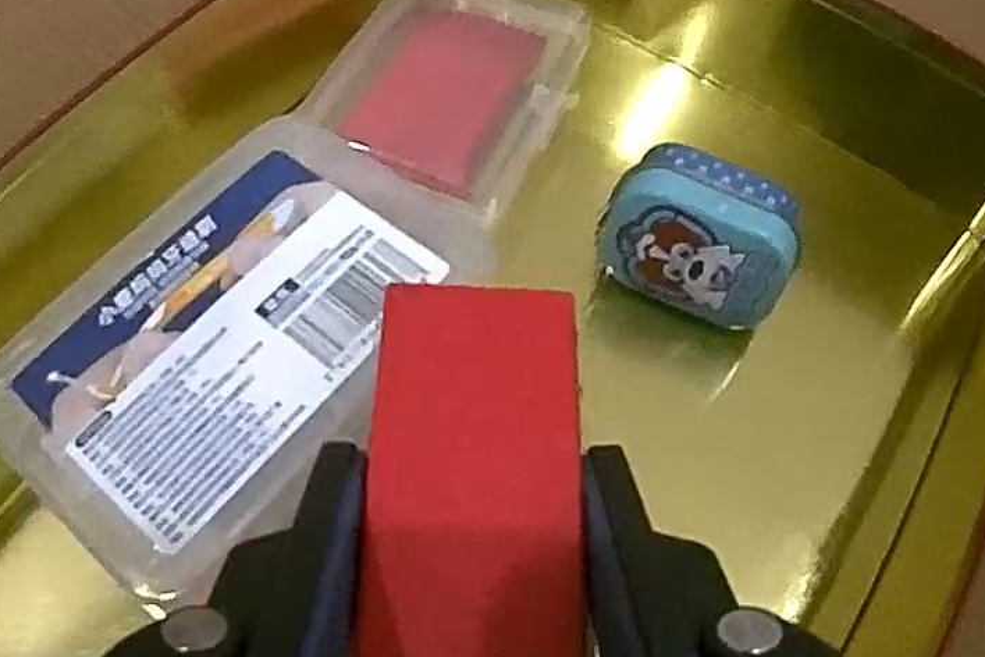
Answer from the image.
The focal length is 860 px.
[request] Distance of the small blue dog tin at column 703, row 235 relative to the red block at column 470, row 537, in cm? Round it.
[reply] 9
[request] For this image, determine the depth of the gold tray. I need it in cm. Round it.
[reply] 17
[request] how wide the small blue dog tin is, in cm? Round it.
[reply] 4
[request] Tell me the distance between the camera and the small blue dog tin. I need it in cm. Round it.
[reply] 17
[request] Distance of the red insert at column 455, row 73 from the lens, in cm? Round it.
[reply] 21
